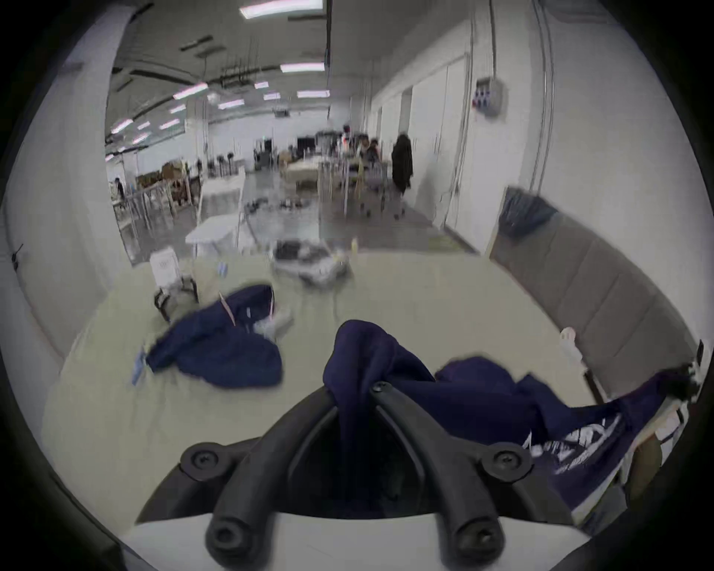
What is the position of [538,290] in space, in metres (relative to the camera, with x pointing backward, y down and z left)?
(-0.662, 0.018, -0.746)

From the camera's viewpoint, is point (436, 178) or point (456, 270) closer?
point (456, 270)

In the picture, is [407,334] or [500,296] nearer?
[407,334]

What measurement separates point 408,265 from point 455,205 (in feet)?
6.176

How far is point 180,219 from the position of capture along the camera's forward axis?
2.936 m

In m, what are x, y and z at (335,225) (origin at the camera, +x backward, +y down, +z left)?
(-2.470, -0.730, 0.256)

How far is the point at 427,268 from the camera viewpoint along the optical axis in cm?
82.3

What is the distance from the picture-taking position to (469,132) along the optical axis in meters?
1.679

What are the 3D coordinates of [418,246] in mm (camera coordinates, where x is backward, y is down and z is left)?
(-2151, -425, -646)

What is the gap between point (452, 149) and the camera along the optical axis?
204.6 cm

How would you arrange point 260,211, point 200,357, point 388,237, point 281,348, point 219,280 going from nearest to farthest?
point 200,357, point 281,348, point 219,280, point 388,237, point 260,211

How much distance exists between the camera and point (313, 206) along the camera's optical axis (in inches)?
120.90

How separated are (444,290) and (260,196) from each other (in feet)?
13.337

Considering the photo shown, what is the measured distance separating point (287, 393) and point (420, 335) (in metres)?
0.353

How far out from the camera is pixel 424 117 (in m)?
2.536

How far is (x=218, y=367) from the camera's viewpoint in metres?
0.358

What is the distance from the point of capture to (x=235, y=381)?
0.355 meters

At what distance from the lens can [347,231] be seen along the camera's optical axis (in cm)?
236.5

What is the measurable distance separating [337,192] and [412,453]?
14.101 feet

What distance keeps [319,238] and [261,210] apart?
1451mm

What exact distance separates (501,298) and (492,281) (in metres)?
0.114

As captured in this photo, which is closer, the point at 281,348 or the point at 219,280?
the point at 281,348

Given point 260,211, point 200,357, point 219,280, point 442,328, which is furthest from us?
point 260,211
